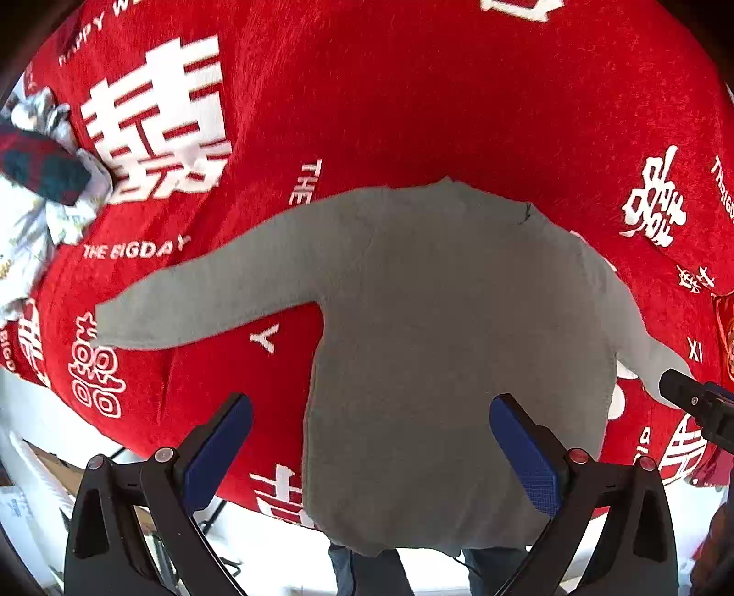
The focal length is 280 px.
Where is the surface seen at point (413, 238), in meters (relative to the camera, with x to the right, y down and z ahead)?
(0.055, -0.093, 0.343)

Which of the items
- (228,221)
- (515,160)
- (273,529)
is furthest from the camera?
(273,529)

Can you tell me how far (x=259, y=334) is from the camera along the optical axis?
1.023 ft

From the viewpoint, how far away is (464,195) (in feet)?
1.21

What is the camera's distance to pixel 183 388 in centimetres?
30.5

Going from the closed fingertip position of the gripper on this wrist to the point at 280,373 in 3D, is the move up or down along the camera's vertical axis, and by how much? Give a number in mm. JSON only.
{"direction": "down", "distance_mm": 33}

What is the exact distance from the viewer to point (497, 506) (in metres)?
0.25

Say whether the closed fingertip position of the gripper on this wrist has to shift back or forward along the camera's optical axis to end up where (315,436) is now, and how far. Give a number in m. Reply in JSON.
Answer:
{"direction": "forward", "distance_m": 0.135}

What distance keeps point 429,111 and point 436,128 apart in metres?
0.03

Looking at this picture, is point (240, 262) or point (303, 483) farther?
point (240, 262)

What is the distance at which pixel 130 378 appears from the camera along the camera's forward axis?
0.30 metres

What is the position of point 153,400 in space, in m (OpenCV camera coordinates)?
(-0.307, 0.125, 0.302)

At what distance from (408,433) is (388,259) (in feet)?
0.64

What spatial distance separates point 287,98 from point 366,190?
0.17 metres

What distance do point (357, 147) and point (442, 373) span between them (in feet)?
1.02

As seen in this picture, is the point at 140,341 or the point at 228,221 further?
the point at 228,221

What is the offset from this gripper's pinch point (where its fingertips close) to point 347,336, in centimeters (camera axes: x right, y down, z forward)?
(-2.3, -0.9, 17.0)

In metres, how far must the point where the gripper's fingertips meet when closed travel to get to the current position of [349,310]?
0.18

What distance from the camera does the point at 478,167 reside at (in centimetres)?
33.2

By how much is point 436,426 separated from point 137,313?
0.43m

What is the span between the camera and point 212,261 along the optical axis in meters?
0.35

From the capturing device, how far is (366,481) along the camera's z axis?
0.26 metres

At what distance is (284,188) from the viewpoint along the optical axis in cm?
39.3

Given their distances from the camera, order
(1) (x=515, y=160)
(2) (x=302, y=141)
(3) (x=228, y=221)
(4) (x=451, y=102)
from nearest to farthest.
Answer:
(4) (x=451, y=102) → (1) (x=515, y=160) → (2) (x=302, y=141) → (3) (x=228, y=221)

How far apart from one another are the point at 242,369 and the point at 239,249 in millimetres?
161

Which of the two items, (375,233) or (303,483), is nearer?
(303,483)

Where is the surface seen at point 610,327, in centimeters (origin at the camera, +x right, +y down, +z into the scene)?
(36.6, 2.2, 31.4)
